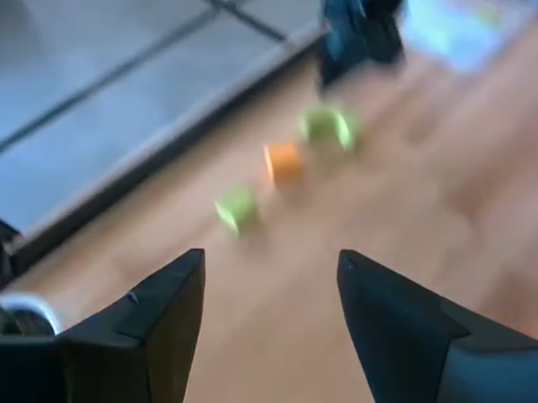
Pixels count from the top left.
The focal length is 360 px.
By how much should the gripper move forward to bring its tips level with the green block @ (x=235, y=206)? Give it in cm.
approximately 23.2 centimetres
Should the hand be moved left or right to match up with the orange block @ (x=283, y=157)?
right
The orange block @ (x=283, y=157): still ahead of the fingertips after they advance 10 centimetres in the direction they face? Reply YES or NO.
YES
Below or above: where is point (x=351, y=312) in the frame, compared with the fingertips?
below
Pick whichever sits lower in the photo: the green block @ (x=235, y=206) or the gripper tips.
the gripper tips
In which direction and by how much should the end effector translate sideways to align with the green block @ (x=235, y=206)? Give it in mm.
left 19 millimetres
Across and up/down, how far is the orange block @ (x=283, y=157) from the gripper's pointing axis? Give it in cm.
right 2.8 centimetres, down 2.6 centimetres
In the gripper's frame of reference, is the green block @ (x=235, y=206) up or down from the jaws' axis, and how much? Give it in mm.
down 66 millimetres
